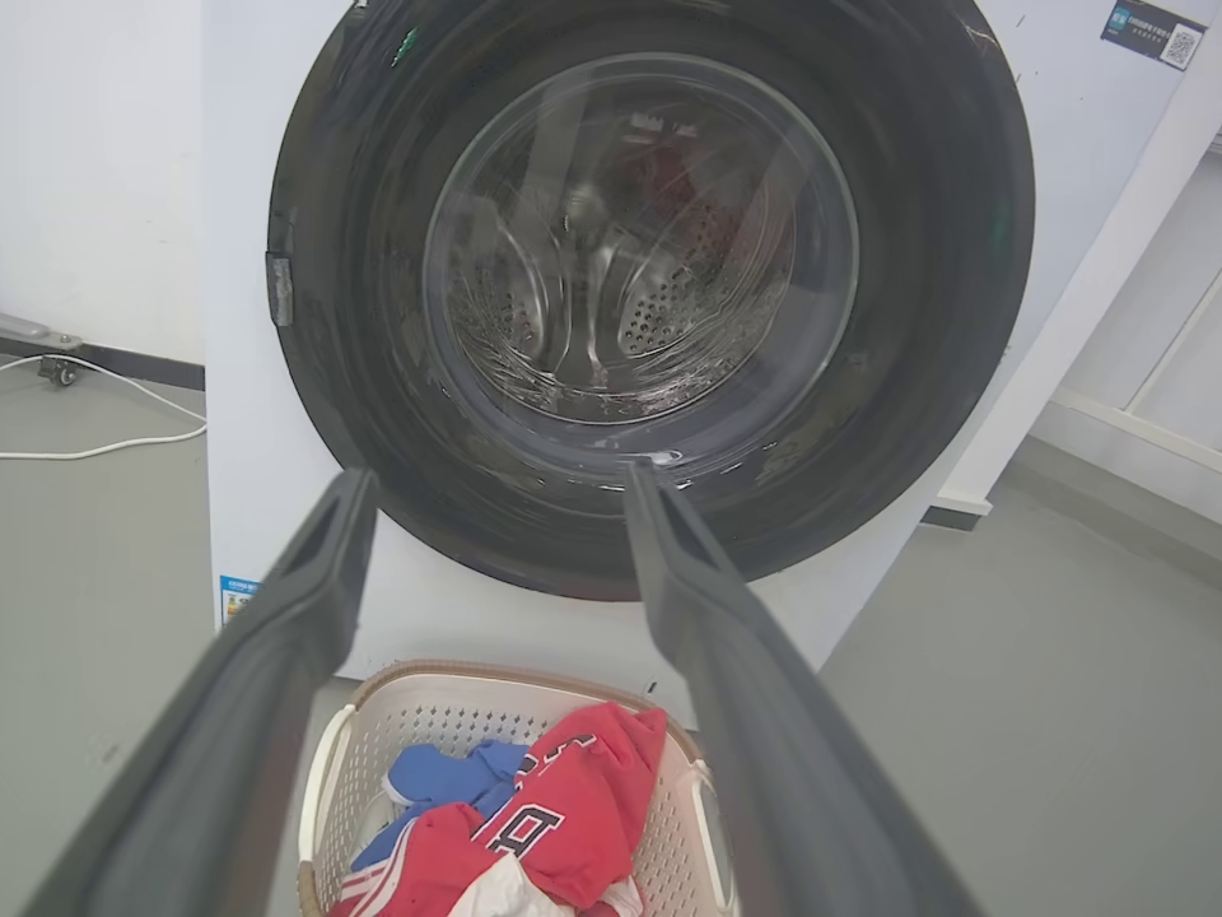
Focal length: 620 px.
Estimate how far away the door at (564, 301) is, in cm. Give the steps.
Physical size ≈ 48.9 cm
Edges: (269, 301), (1021, 301)
Size in pixels = 1021 - 269 = 752 px
Depth = focal length × physical size / size in pixels = 620 × 48.9 / 752 = 40.3 cm
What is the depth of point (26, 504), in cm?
82.2
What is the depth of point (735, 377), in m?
0.52
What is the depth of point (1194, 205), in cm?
123.2
